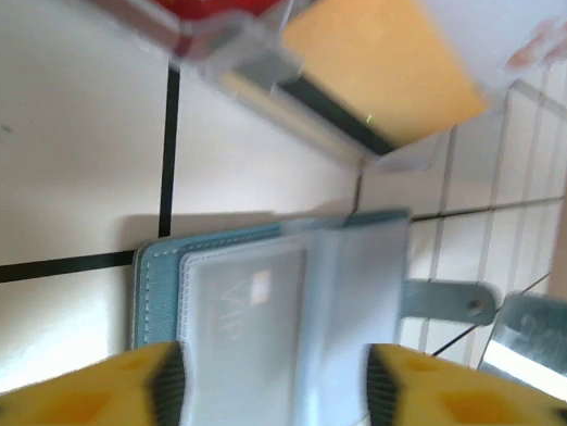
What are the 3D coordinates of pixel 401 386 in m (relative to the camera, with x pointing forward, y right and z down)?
(0.078, 0.021, 0.031)

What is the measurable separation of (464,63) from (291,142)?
0.06 m

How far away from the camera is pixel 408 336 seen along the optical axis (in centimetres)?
26.4

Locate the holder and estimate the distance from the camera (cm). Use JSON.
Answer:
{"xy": [249, 313], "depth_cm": 13.9}

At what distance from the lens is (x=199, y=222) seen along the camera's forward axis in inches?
5.15

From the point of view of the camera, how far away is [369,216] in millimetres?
198

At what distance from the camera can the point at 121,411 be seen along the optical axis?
6.5 cm

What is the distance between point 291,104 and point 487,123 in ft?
0.73

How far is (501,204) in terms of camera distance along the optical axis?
0.36m

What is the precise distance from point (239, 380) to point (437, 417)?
8.9 cm

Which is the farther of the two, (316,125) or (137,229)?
(316,125)

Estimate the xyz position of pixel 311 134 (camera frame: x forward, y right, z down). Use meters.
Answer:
(0.155, 0.010, -0.028)

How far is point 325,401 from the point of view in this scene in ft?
0.60

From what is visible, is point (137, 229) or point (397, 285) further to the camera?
point (397, 285)

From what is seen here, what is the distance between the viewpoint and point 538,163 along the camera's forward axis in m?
0.44

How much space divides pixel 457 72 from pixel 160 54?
0.292ft

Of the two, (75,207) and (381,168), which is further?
(381,168)

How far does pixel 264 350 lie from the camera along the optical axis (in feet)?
0.48
